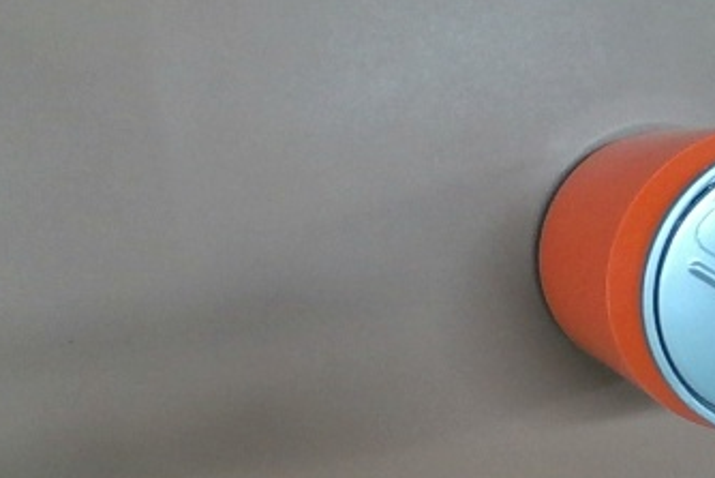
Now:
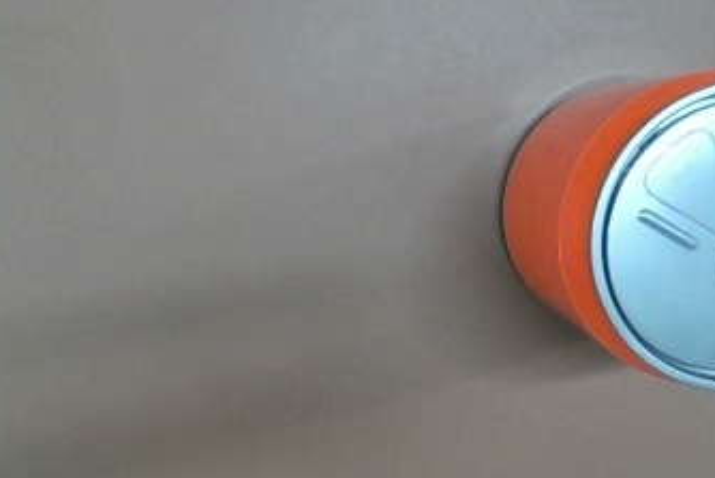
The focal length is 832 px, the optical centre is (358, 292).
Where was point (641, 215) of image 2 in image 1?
[692, 267]
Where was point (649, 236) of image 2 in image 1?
[700, 288]
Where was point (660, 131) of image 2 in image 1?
[711, 186]
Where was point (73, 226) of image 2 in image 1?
[111, 263]
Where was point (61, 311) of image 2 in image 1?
[96, 348]
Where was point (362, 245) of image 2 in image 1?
[398, 286]
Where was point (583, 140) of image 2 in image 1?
[630, 191]
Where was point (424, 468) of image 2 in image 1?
out of view
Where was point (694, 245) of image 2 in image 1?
out of view
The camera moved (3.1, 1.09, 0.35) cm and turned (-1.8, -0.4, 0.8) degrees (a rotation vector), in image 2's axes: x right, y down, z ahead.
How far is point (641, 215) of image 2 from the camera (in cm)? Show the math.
In image 1: (692, 267)
Lens distortion: small
Corrected for the turn = (692, 267) rotated by (1.8, 0.4, -0.8) degrees = (699, 236)
Disparity in x = 699 - 641 = 58 px
Pixels from centre = 699 - 358 = 341 px
Depth = (focal length * move right - pixels from centre * move ahead) / disparity = (832 * 3.1 - 341 * 0.35) / 58 = (2579.2 - 119.35) / 58 = 2459.85 / 58 = 42.4 cm
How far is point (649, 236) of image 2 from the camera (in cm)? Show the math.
In image 1: (700, 288)
Lens distortion: small
Corrected for the turn = (700, 288) rotated by (1.8, 0.4, -0.8) degrees = (707, 257)
Disparity in x = 707 - 649 = 58 px
Pixels from centre = 707 - 358 = 349 px
Depth = (focal length * move right - pixels from centre * move ahead) / disparity = (832 * 3.1 - 349 * 0.35) / 58 = (2579.2 - 122.15) / 58 = 2457.05 / 58 = 42.4 cm
